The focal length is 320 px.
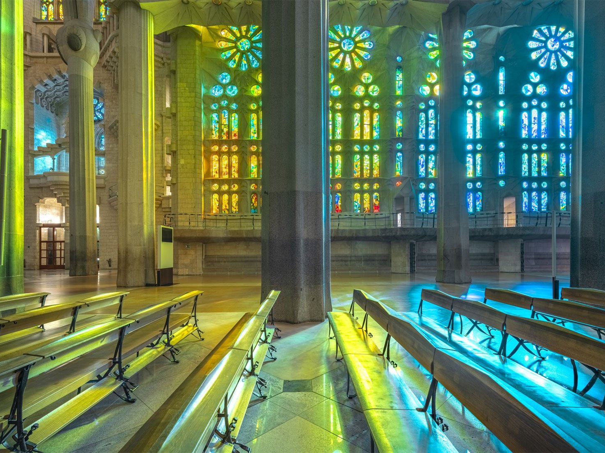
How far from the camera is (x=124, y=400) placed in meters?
3.31

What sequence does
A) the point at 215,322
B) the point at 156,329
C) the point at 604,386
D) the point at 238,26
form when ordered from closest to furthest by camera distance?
the point at 604,386 → the point at 156,329 → the point at 215,322 → the point at 238,26

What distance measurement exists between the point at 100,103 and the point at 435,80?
32325 mm

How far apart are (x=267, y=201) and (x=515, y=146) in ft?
86.3

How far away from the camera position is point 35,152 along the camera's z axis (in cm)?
2729

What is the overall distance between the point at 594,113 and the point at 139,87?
50.6 ft

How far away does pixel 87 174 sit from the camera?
18.7 metres

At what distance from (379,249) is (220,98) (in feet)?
53.8

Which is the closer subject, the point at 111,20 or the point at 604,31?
the point at 604,31

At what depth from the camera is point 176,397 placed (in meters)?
1.62

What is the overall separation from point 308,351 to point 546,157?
97.4 ft

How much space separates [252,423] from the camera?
2921 mm

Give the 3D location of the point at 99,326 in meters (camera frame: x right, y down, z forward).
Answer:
(-2.14, 1.05, 3.34)

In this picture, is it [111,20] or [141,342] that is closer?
[141,342]

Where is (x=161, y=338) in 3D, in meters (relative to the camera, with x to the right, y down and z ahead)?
(-2.17, 1.73, 4.90)

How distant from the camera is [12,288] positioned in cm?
696

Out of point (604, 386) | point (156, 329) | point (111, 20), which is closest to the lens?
point (604, 386)

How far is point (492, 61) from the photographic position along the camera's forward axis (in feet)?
86.0

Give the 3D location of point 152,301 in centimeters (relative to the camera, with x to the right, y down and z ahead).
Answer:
(-442, 221, 939)

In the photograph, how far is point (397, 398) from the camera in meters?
2.50

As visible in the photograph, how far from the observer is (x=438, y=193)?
1539 cm

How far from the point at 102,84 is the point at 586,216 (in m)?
32.6
